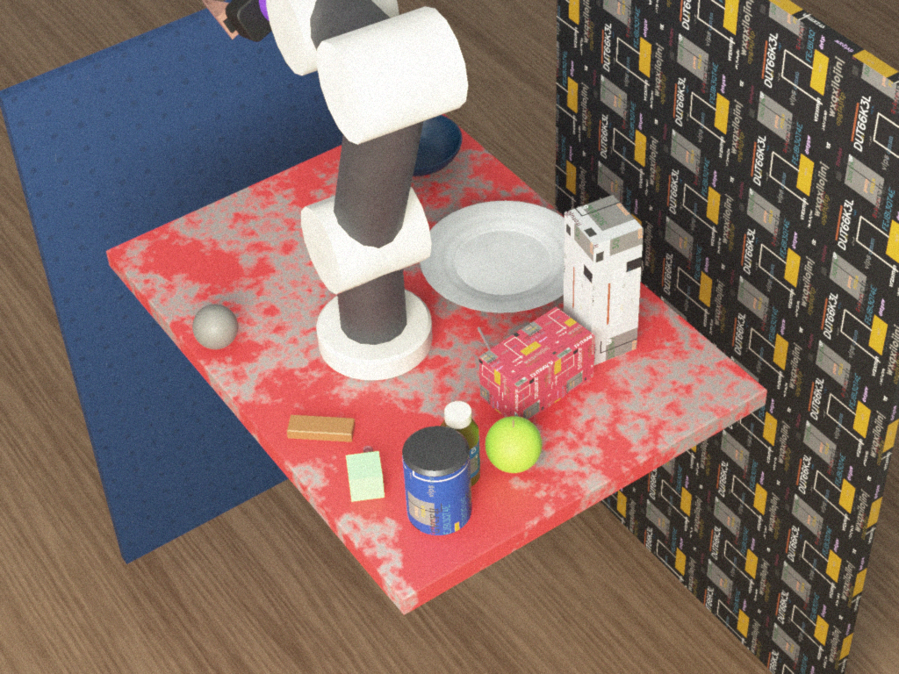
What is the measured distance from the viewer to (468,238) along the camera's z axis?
2.317 m

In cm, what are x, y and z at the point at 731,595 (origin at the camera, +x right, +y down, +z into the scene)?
(47.2, 43.3, 293.0)

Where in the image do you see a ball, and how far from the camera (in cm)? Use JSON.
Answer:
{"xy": [215, 326], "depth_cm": 215.3}

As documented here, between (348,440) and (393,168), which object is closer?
(393,168)

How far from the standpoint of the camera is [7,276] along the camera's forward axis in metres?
3.701

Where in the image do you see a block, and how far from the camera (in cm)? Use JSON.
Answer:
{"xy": [365, 476], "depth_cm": 198.6}

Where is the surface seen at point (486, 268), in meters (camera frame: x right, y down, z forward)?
(0.048, -0.090, 2.276)

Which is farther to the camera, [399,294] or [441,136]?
[441,136]

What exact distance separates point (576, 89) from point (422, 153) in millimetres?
322

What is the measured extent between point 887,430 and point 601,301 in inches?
20.33

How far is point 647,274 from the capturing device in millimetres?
2704

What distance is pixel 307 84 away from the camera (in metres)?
2.727

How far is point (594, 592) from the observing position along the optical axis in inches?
120.44

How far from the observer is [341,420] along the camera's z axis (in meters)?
2.079

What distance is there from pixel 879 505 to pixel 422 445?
85.3 centimetres

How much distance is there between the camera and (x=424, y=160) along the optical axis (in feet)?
8.000

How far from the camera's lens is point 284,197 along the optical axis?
94.38 inches

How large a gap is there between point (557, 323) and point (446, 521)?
11.85 inches

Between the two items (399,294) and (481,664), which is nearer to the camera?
(399,294)
